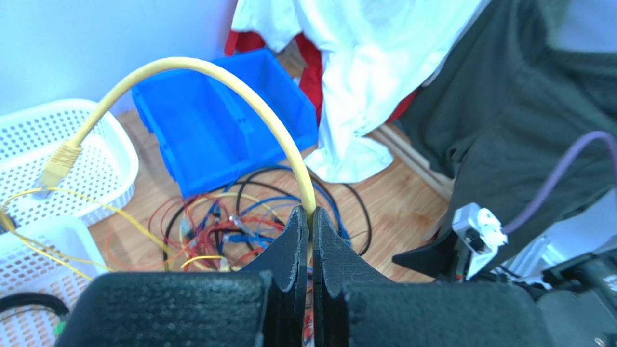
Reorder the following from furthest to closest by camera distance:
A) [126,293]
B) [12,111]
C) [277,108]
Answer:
[277,108] > [12,111] > [126,293]

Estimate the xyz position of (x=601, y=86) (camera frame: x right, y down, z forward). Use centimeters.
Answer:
(35.4, -11.0, 38.0)

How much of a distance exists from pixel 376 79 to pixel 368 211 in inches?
12.34

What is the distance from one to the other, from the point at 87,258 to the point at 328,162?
466mm

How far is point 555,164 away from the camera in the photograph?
432mm

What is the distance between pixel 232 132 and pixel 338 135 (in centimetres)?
22.8

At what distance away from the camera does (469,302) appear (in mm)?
31

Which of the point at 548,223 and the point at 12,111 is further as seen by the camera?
the point at 12,111

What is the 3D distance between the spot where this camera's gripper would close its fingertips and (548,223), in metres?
0.437

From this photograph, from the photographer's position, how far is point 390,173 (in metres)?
0.752

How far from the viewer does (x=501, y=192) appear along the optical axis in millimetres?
516

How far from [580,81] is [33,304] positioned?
0.833 metres

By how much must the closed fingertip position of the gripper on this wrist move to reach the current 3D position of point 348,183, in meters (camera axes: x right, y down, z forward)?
(0.081, -0.002, 0.563)

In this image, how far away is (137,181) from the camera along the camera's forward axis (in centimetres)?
61.0

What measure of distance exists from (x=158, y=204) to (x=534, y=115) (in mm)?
654

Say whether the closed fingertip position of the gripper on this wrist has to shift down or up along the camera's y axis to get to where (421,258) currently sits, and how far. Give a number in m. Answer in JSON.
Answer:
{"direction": "down", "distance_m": 0.102}

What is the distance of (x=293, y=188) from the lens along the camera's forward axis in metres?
0.676

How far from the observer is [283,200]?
655 mm

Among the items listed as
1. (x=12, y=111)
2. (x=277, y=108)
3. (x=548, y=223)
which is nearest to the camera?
(x=548, y=223)

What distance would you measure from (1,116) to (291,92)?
0.516m

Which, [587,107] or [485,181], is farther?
[485,181]

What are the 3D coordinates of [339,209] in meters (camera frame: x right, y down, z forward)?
(0.056, 0.071, 0.672)

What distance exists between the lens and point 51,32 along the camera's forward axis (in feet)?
1.606

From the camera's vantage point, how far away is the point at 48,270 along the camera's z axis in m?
0.480

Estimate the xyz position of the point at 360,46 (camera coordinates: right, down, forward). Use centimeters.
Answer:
(10.9, -29.9, 71.9)

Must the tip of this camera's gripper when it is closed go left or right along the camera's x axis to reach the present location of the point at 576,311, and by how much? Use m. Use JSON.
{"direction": "right", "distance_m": 0.238}

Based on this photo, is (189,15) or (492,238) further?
(189,15)
